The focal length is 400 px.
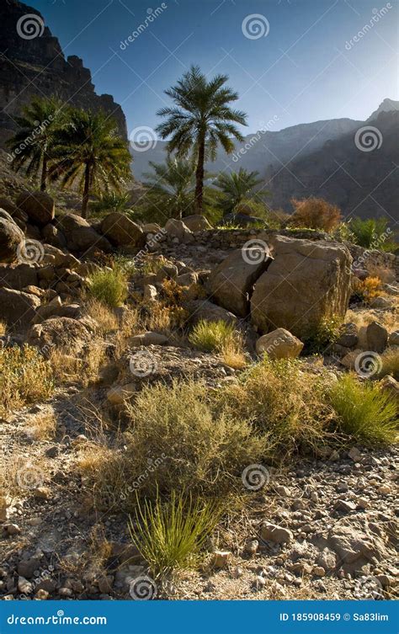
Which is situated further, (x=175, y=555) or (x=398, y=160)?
(x=398, y=160)

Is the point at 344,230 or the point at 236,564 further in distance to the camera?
the point at 344,230

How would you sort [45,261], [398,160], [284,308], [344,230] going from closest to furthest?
[284,308]
[45,261]
[344,230]
[398,160]

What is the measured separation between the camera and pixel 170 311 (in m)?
6.82

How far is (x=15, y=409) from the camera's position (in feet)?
14.0

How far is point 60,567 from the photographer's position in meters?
2.30

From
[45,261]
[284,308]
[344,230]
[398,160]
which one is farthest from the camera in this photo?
[398,160]

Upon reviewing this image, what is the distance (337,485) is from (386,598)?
37.5 inches

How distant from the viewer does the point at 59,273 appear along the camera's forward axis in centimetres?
842

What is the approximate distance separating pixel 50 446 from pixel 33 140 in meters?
21.7

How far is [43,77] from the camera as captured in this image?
73312 mm

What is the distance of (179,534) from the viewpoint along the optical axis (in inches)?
92.7

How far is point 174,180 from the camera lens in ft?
70.9

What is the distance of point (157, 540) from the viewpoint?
7.55ft

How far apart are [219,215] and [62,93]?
6913cm

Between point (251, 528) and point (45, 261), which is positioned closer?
point (251, 528)

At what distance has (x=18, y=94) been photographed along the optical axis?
66625 millimetres

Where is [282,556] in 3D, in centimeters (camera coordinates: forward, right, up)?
(246, 51, -146)

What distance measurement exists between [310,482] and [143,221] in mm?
20539

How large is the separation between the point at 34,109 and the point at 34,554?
25.3m

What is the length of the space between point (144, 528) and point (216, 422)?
915 mm

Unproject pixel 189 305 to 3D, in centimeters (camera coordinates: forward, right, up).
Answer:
(713, -17, 21)

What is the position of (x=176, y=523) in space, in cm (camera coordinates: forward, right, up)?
(248, -14, -127)
